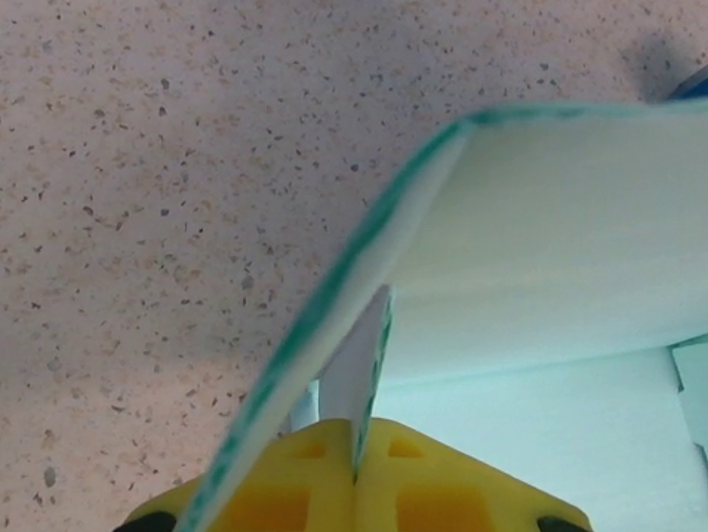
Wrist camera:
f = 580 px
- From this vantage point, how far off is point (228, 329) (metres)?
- 0.201 metres
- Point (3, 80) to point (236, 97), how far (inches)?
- 3.3 inches
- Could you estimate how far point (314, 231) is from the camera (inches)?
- 8.6 inches
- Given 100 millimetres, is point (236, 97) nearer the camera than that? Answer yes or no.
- no
